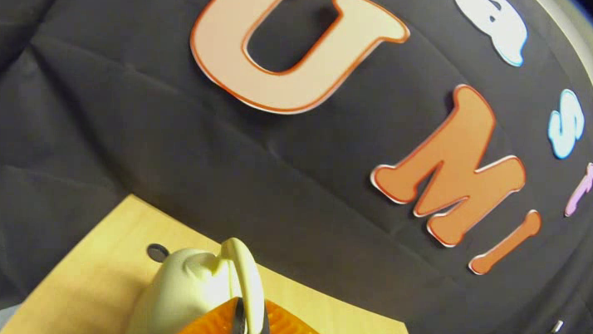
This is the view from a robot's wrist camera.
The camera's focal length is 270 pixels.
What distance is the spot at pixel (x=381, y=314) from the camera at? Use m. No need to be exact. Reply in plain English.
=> Measured from the camera, the spot at pixel (x=381, y=314) is 0.81 m away.
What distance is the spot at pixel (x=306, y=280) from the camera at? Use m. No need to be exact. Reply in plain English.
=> Measured from the camera, the spot at pixel (x=306, y=280) is 0.69 m away.
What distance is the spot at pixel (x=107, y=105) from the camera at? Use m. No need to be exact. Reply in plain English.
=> Measured from the camera, the spot at pixel (x=107, y=105) is 0.44 m away.
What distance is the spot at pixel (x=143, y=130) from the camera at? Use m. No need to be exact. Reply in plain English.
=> Measured from the camera, the spot at pixel (x=143, y=130) is 0.48 m away.
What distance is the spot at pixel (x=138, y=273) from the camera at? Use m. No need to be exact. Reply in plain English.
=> Measured from the camera, the spot at pixel (x=138, y=273) is 0.43 m away.
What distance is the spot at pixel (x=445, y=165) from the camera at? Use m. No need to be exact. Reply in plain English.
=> Measured from the camera, the spot at pixel (x=445, y=165) is 0.50 m away.
